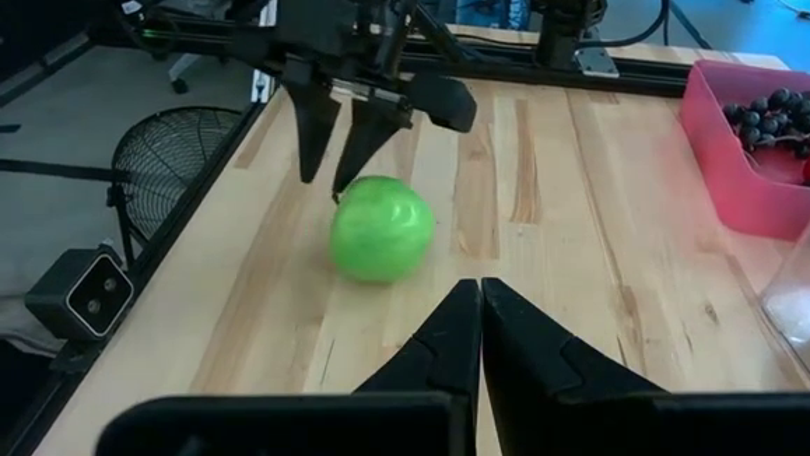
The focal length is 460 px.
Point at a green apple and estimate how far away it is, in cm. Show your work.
Position in the image: (384, 220)
Edge pixels: (363, 280), (401, 181)
Size in pixels = √((401 − 363)² + (280 − 181)²) = 106 px
True size ≈ 7.9 cm
Distance from the camera = focal length × true size / size in pixels = 460 × 7.9 / 106 = 34.3 cm
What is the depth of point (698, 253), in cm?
41.3
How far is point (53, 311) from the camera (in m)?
0.273
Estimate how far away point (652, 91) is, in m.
0.625
